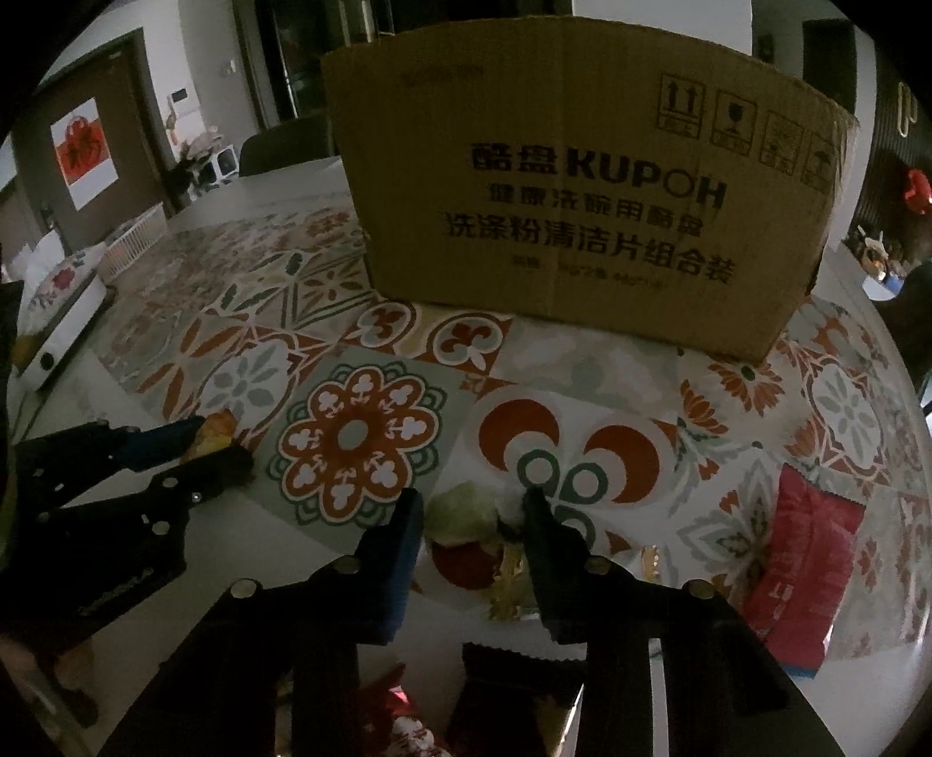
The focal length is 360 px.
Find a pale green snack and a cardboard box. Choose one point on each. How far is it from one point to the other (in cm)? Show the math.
Pale green snack: pixel (461, 516), depth ≈ 11.7 cm
Cardboard box: pixel (603, 174), depth ≈ 10.9 cm
Offset across the image ≈ 13.5 cm
Depth offset = 11.7 - 10.9 = 0.8 cm
Straight-line distance = sqrt(offset across the image^2 + depth offset^2) = sqrt(13.5^2 + 0.8^2) = 13.5 cm
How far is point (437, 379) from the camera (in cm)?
16.7
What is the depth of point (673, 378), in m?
0.155
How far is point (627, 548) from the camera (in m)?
0.112
